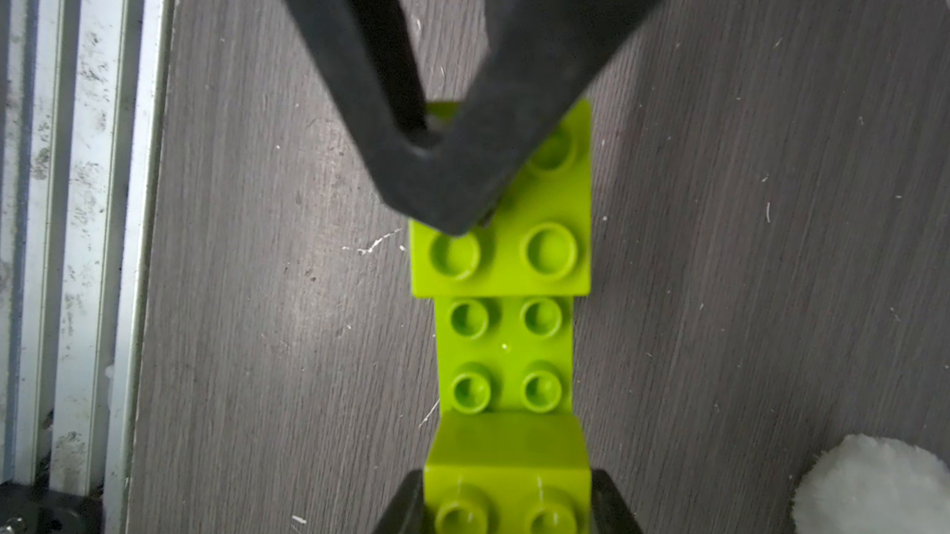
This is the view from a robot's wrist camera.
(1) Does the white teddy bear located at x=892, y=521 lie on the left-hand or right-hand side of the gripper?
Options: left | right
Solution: right
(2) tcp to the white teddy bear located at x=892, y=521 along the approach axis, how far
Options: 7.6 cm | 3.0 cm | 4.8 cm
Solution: 4.8 cm
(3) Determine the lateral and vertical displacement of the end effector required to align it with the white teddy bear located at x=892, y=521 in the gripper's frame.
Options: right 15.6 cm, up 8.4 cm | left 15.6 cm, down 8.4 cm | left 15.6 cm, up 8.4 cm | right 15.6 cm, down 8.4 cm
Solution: right 15.6 cm, down 8.4 cm
